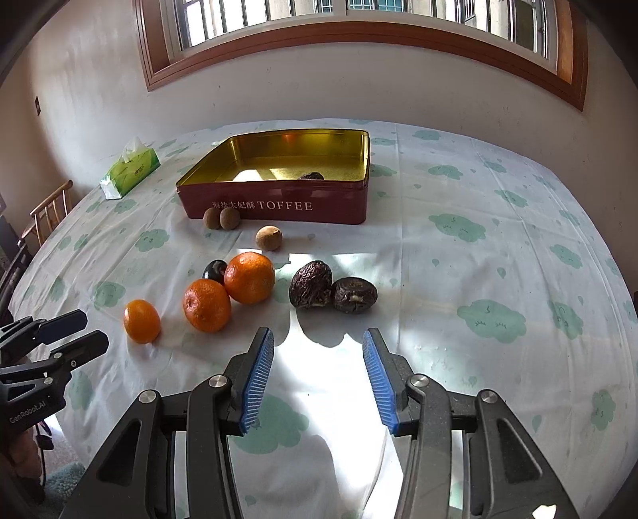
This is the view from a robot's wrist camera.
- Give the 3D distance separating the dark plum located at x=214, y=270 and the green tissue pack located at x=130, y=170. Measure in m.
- Roughly 0.423 metres in a straight line.
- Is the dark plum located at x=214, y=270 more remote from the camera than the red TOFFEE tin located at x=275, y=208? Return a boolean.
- false
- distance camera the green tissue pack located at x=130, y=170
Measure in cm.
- I'd estimate 38.2 centimetres.
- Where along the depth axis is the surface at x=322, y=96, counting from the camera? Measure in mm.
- Its depth is about 576 millimetres.
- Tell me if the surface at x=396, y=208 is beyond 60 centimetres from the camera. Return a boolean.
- false
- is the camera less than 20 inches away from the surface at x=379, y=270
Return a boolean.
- true
